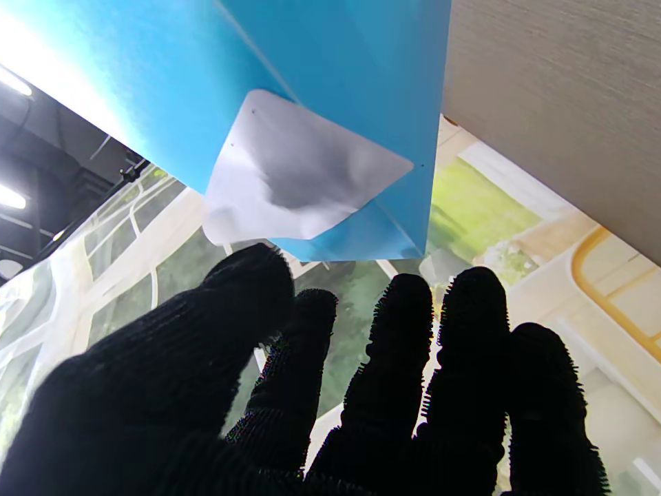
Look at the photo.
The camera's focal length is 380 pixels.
The camera sees point [17, 386] at a depth of 67 centimetres.
Checking point [565, 54] against the white label at [299, 171], the farther from the camera turns out to be point [565, 54].
The depth of point [171, 273] exceeds that of point [489, 47] by 30 centimetres.
Of point [149, 296] and point [127, 250], the camera is closer to point [149, 296].
Looking through the camera, point [2, 187] is about 286 centimetres away.
